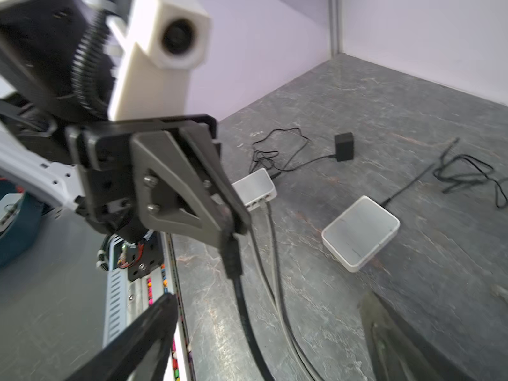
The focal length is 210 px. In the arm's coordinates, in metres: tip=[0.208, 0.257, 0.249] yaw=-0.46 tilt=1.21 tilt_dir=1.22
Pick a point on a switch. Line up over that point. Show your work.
Switch: pixel (254, 190)
Where the gripper would land: (319, 358)
Gap right in the image: about -0.087 m
Gap up in the image: about 0.257 m
Image right, in the arm's axes = (cos(yaw), sin(yaw)) = (cos(-0.46), sin(-0.46)) = (0.896, -0.444)
Image up, in the arm's axes = (-sin(yaw), cos(yaw)) = (0.444, 0.896)
Move = gap right * image right + gap up * image up = -0.087 * (0.896, -0.444) + 0.257 * (0.444, 0.896) = (0.036, 0.269) m
Target = tip + move = (0.208, 0.257) + (0.036, 0.269) = (0.244, 0.526) m
Length of the move = sqrt(0.036^2 + 0.269^2) = 0.271 m
Already lined up (within 0.02 m)? 0.271 >= 0.02, so no
